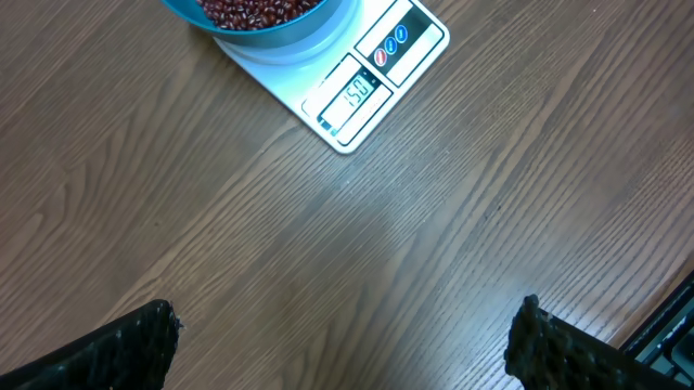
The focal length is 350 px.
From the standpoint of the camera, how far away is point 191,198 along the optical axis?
13.47 inches

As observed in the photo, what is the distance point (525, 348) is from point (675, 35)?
403 millimetres

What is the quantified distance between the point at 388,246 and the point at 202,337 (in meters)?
0.199

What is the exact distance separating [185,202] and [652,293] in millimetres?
445

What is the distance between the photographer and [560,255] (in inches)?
12.79

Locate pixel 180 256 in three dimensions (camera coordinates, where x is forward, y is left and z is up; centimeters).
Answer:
(34.0, 16.3, -5.8)

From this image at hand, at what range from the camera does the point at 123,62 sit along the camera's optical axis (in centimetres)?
35.2

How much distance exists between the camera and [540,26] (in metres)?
0.335

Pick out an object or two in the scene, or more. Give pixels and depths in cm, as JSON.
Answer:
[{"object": "display", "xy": [358, 92], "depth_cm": 32.2}]

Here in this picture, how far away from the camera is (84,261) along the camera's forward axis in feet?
1.129

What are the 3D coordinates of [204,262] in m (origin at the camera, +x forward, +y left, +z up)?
(0.339, 0.139, -0.064)

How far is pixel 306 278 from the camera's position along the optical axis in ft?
1.095

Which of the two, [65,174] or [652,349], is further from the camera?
[65,174]

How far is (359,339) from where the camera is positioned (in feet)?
1.080

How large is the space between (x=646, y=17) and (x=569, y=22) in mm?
71

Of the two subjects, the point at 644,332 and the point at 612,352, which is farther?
the point at 644,332

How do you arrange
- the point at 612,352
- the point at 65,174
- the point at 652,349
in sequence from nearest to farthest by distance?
the point at 612,352 < the point at 652,349 < the point at 65,174

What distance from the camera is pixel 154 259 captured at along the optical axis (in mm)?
341
